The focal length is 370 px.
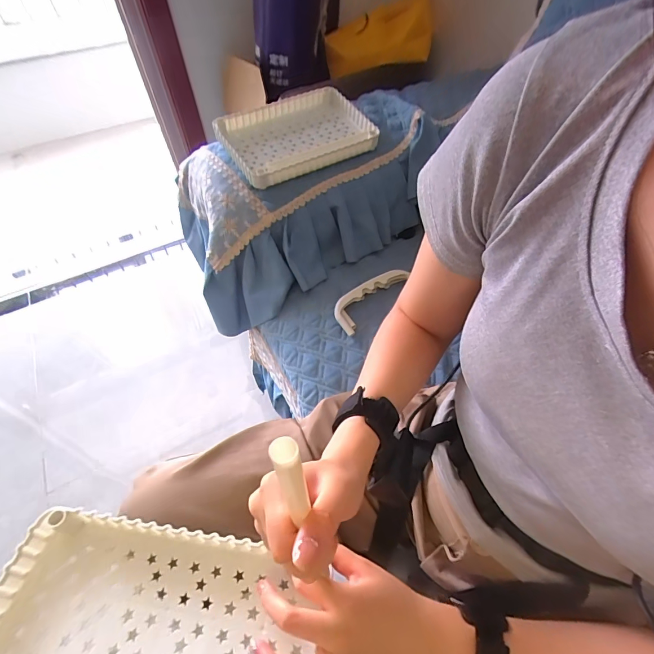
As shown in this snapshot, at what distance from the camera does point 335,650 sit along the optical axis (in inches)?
10.63

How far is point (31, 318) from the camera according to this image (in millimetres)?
1397

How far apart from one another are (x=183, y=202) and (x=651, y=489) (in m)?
0.92

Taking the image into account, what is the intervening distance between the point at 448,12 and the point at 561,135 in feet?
4.17

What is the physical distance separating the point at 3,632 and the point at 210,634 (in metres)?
0.17

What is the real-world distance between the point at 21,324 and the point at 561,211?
1.74 meters

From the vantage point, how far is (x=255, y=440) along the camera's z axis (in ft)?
1.52

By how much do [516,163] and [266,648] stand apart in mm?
368

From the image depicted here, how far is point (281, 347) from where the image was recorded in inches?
26.86

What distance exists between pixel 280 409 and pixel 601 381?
2.366ft

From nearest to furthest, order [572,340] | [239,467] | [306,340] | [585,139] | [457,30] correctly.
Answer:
[585,139]
[572,340]
[239,467]
[306,340]
[457,30]

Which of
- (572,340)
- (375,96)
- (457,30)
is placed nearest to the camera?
(572,340)

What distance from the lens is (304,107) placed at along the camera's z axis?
2.764ft

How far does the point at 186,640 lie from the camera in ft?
1.03

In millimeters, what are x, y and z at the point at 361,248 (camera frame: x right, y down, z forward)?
(73, -169, 798)

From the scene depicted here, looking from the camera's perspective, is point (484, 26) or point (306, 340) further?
point (484, 26)

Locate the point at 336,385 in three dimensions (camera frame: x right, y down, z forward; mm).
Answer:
(16, 99, 627)

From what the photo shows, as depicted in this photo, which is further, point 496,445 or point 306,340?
point 306,340

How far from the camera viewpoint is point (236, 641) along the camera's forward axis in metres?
0.31

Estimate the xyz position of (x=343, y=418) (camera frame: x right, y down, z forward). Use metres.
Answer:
(0.014, 0.081, 0.329)

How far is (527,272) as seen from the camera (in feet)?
0.72

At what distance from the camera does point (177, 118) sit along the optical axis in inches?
54.88
